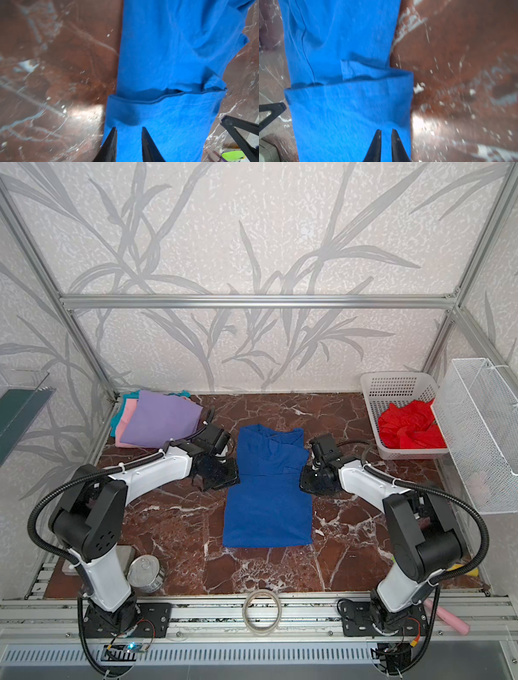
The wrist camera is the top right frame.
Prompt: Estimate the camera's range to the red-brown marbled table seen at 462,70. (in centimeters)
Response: It's roughly 9.2 cm from the lens.

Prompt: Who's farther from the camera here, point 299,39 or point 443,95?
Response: Probably point 299,39.

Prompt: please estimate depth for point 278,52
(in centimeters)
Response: Roughly 22.1 cm.

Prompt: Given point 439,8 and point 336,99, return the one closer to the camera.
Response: It's point 439,8.

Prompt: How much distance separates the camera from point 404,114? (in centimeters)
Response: It's about 11.5 cm away.

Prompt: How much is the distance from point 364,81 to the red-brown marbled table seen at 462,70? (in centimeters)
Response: Close to 10.7 cm.

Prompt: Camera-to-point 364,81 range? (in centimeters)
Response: The camera is 11.2 cm from point 364,81.

